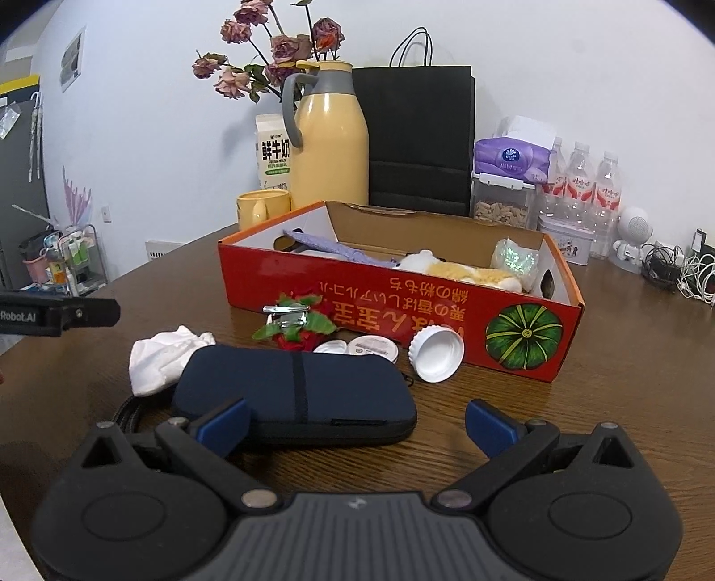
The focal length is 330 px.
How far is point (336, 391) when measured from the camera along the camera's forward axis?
7.25 inches

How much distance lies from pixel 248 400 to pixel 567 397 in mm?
232

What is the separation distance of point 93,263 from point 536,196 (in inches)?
78.94

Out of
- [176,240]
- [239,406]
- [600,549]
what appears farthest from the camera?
[176,240]

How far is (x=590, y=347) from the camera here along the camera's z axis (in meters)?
0.280

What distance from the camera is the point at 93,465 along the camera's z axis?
0.195ft

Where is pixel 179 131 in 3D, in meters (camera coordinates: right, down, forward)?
(-0.595, -0.636, 0.854)

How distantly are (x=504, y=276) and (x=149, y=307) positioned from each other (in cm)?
38.9

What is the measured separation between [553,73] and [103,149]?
1.706 meters

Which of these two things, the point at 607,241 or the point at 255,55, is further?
the point at 255,55

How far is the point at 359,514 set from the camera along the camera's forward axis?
0.168 feet

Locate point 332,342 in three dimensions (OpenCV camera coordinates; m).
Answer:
(-0.021, 0.016, 0.260)

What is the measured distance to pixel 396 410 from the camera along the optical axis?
186 mm

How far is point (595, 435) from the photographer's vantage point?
72 millimetres

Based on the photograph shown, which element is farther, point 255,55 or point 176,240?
point 176,240

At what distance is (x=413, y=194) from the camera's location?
0.592 metres

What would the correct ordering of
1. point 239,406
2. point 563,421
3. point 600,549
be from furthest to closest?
point 563,421 > point 239,406 > point 600,549

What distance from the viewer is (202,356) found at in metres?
0.186

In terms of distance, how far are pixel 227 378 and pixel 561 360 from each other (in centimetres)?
23.5

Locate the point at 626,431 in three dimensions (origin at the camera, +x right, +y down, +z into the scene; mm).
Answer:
(205, 84, 183)

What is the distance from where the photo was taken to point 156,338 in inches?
10.62

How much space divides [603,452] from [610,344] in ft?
0.965

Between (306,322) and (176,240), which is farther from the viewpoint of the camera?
(176,240)
